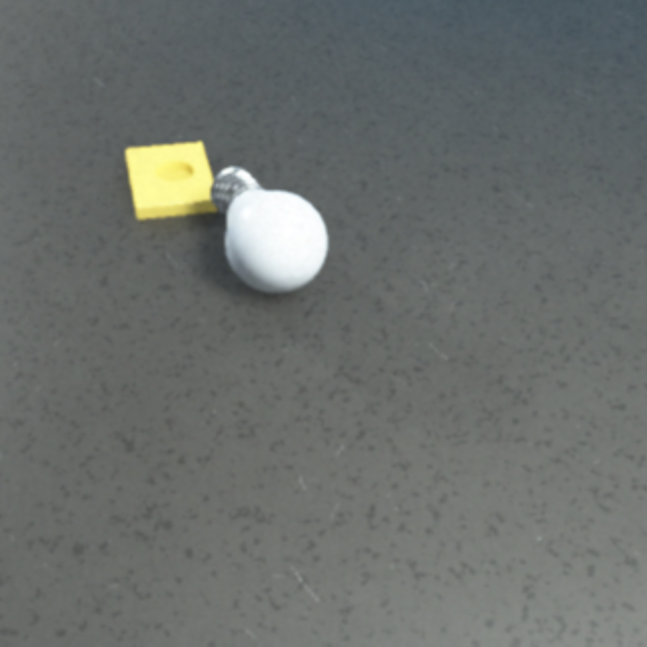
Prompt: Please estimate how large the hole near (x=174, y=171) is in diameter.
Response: 0.023 m

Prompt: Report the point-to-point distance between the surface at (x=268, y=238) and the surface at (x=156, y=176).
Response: 0.130 m

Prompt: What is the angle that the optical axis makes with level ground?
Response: 41 degrees

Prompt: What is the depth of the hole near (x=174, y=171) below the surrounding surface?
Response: 0.007 m

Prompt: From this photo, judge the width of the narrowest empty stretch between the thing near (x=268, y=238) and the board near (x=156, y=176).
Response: 0.017 m

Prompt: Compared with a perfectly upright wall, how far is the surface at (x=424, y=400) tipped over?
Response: 90 degrees

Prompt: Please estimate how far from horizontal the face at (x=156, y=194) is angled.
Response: 1 degree

